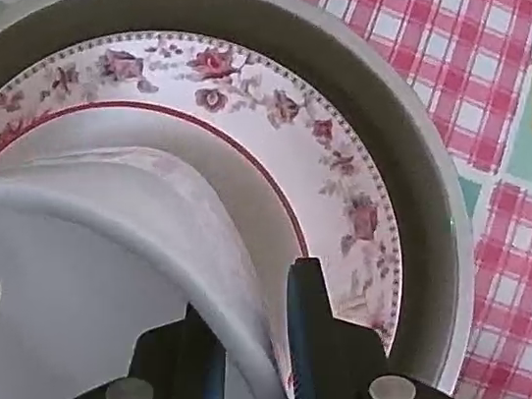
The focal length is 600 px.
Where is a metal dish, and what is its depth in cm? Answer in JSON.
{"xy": [258, 17], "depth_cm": 22.8}
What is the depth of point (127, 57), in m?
0.23
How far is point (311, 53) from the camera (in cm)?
22.6
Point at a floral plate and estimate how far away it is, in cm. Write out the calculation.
Location: (296, 181)
Endpoints: (25, 71), (400, 287)
Apparent size = sqrt((400 - 25)^2 + (287 - 71)^2) = 433 px
True size ≈ 16.2 cm
Distance = focal length * true size / apparent size = 600 * 16.2 / 433 = 22.4 cm
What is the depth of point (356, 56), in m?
0.22
